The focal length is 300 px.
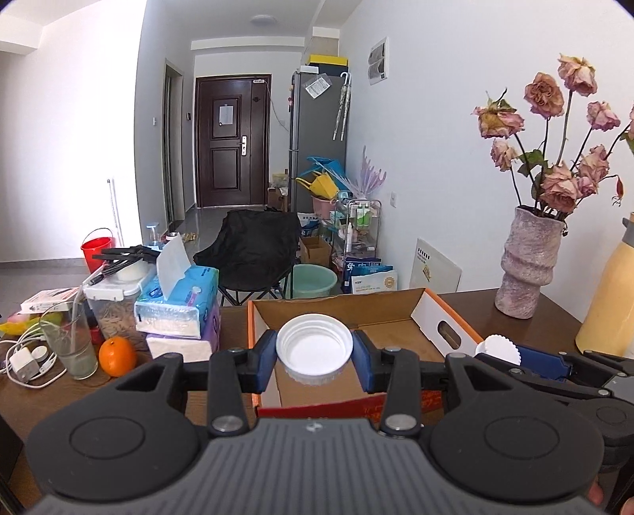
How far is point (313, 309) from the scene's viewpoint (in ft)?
1.635

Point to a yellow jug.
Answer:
(610, 293)

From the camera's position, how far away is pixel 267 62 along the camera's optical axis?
3.687 metres

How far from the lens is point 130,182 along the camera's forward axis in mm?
2127

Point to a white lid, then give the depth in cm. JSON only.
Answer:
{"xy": [314, 348], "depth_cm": 14.3}

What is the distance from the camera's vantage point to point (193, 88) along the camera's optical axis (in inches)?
143.94

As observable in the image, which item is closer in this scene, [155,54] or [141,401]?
[141,401]

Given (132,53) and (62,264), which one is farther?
(62,264)

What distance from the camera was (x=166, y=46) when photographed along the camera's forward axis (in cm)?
229.9

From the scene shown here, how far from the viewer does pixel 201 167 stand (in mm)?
4187

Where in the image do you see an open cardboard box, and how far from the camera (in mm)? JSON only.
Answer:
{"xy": [435, 316], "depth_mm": 489}

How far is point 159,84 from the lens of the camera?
7.822ft

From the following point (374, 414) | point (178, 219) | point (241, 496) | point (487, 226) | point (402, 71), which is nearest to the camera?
point (241, 496)

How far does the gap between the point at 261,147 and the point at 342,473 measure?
4.655 m

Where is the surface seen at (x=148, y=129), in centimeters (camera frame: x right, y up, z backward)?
(-161.9, 130.8, -232.7)

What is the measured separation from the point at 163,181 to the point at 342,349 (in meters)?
3.440

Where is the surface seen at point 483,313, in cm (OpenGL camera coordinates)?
(37.2, -10.9, -57.8)

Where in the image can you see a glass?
[71, 340]

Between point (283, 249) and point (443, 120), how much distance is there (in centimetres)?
107.5

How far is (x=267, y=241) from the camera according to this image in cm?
165.7

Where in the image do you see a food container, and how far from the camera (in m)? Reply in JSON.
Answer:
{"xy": [112, 293], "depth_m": 0.362}

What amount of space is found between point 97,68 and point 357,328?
2.909 metres
